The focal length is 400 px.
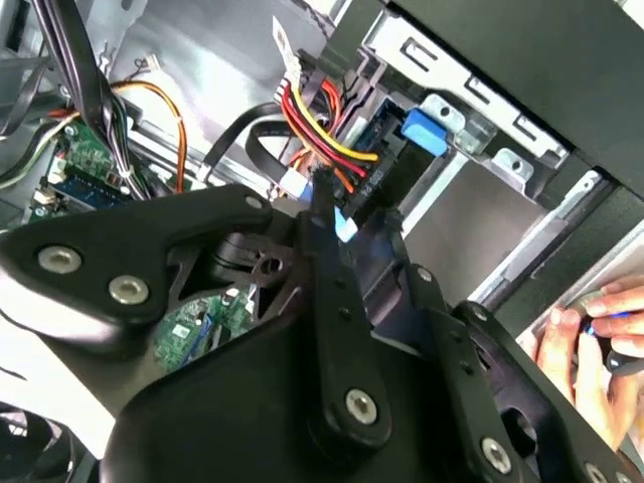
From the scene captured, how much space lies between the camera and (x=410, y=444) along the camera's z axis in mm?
69

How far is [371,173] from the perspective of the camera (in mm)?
146

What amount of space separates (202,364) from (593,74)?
0.455 feet

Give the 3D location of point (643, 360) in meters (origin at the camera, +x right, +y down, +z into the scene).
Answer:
(0.273, 0.102, 0.333)

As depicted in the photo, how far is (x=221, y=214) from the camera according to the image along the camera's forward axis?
0.098 metres

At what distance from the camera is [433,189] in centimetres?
15.7

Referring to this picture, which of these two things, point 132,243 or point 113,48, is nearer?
point 132,243

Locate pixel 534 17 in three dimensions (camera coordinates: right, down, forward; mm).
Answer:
(63, -65, 115)

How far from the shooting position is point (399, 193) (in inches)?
6.26

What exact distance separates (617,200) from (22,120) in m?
0.273

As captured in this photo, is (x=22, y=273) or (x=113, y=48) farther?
(x=113, y=48)

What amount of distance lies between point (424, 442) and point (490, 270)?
0.455ft

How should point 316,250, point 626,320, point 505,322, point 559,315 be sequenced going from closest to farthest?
point 316,250 < point 505,322 < point 626,320 < point 559,315

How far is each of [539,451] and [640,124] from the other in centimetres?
11.1

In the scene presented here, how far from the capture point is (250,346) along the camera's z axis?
0.074 metres

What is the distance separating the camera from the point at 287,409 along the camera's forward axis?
0.065 metres

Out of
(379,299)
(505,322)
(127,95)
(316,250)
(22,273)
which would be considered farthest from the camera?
(127,95)

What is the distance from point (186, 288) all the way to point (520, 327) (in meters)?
0.136

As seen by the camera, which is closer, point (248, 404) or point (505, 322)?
point (248, 404)

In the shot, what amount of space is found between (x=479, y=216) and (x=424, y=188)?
80mm

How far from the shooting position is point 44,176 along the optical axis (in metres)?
0.273

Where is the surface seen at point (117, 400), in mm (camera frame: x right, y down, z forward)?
(-32, 25, 62)

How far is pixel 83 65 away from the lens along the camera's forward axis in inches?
6.35
